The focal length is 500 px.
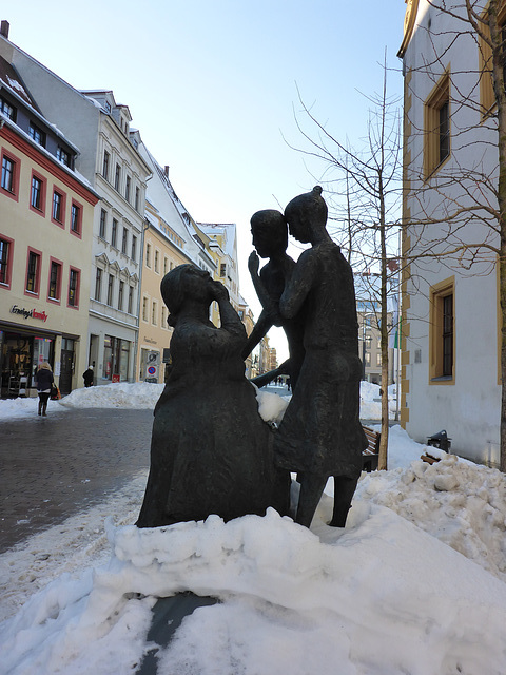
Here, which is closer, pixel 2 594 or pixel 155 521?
pixel 155 521

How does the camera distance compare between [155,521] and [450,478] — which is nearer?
[155,521]

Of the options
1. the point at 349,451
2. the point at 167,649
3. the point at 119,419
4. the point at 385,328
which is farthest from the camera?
the point at 119,419

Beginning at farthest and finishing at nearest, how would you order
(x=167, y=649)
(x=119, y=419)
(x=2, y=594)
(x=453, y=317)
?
1. (x=119, y=419)
2. (x=453, y=317)
3. (x=2, y=594)
4. (x=167, y=649)

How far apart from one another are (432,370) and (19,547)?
806cm

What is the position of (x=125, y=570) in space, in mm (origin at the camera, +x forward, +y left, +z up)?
(1979, 503, -921)

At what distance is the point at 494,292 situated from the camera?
24.9 feet

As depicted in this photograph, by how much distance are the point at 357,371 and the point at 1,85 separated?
20.5m

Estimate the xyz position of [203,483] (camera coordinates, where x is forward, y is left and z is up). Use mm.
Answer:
(2352, 231, -687)

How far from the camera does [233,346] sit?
2490 millimetres

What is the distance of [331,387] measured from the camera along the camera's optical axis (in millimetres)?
2318

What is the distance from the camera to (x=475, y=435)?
794 centimetres

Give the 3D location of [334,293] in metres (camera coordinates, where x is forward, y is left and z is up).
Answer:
(2.40, -0.39, 0.21)

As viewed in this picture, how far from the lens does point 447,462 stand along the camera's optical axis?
4.77 metres

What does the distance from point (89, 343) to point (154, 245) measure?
11776 millimetres

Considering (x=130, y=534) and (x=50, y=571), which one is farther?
(x=50, y=571)

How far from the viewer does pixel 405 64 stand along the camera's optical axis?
12.0 metres

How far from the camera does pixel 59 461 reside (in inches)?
297

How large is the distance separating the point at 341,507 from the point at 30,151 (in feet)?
69.5

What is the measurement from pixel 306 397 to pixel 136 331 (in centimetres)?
3007

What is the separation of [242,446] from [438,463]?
305 cm

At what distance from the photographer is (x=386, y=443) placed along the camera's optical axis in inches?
278

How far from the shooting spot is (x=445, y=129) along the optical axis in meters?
10.2
